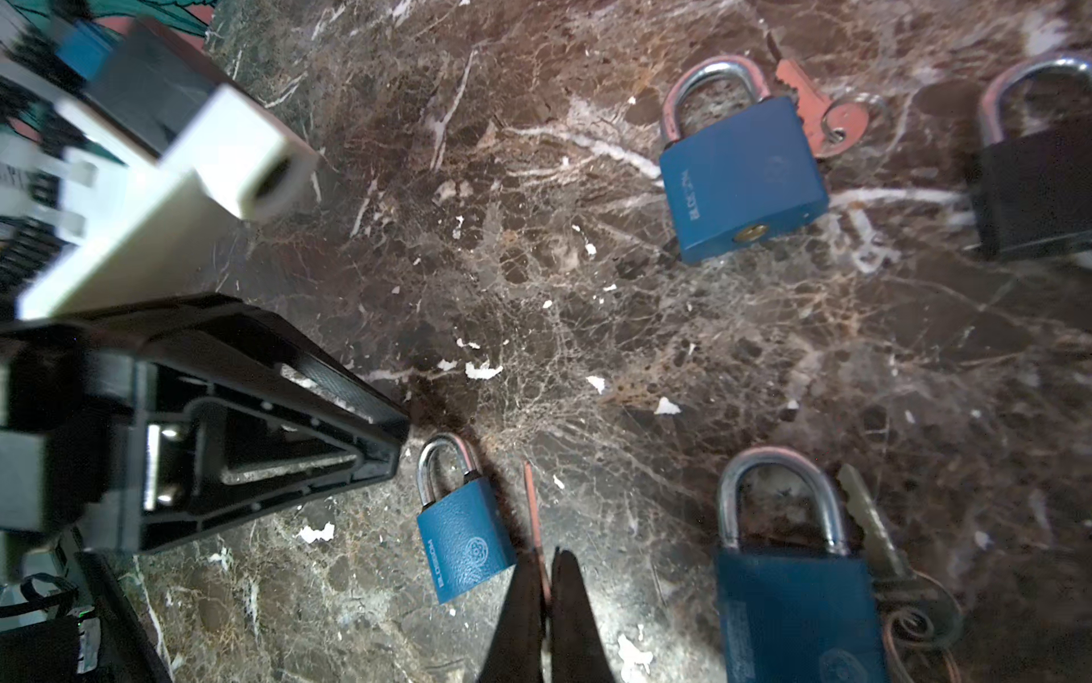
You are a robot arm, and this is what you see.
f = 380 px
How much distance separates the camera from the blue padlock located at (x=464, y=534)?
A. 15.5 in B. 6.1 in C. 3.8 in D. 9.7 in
B. 6.1 in
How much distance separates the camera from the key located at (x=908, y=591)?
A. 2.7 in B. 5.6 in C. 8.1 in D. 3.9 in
D. 3.9 in
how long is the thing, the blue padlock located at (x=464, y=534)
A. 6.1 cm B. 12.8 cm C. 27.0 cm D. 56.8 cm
A. 6.1 cm
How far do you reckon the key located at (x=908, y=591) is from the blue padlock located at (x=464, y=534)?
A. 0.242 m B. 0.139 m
B. 0.139 m
